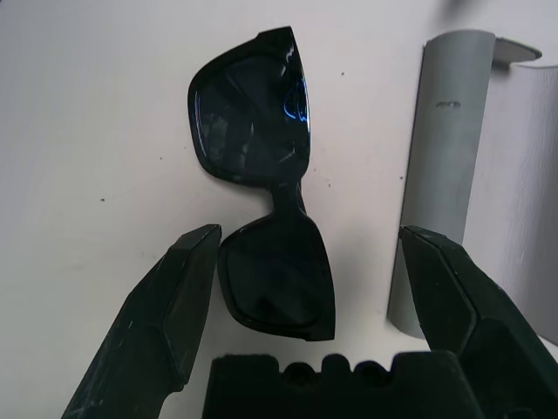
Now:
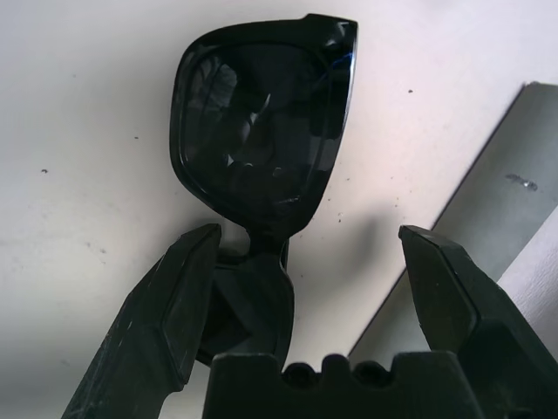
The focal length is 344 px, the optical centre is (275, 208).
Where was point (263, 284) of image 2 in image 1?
[283, 240]
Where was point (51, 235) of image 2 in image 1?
[114, 247]
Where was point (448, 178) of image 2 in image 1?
[400, 128]
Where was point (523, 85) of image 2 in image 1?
[422, 46]
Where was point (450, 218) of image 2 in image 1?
[413, 155]
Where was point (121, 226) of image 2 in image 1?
[164, 228]
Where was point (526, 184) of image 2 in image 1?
[451, 105]
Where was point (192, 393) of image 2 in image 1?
hidden
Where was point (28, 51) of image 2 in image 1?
[83, 114]
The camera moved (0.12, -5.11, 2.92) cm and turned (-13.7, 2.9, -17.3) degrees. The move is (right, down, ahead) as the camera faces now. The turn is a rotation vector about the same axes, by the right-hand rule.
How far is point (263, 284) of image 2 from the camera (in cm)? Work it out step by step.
Match in image 1: (283, 240)
Lens distortion: small
Corrected for the turn = (283, 240) rotated by (13.7, -2.9, 17.3) degrees = (268, 157)
Parallax in y = 157 - 284 = -127 px
Pixels from centre = 157 - 208 = -51 px
Depth = (focal length * move down - pixels from centre * move ahead) / parallax = (344 * (-5.11) - (-51) * 2.92) / (-127) = (-1757.84 - (-148.92)) / (-127) = -1608.92 / (-127) = 12.7 cm
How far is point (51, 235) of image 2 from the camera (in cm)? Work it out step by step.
Match in image 1: (114, 247)
Lens distortion: small
Corrected for the turn = (114, 247) rotated by (13.7, -2.9, 17.3) degrees = (97, 111)
Parallax in y = 111 - 235 = -124 px
Pixels from centre = 111 - 208 = -97 px
Depth = (focal length * move down - pixels from centre * move ahead) / parallax = (344 * (-5.11) - (-97) * 2.92) / (-124) = (-1757.84 - (-283.24)) / (-124) = -1474.6 / (-124) = 11.9 cm
